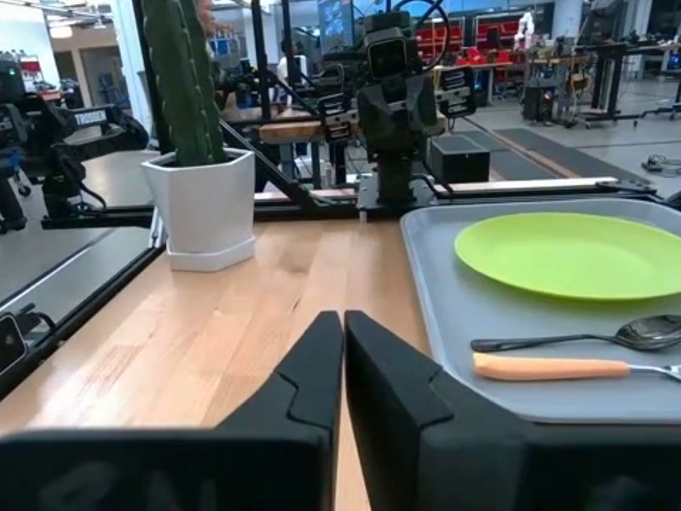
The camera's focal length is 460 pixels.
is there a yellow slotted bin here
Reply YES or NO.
NO
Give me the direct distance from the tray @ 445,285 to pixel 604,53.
approximately 5444 mm
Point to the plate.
583,252
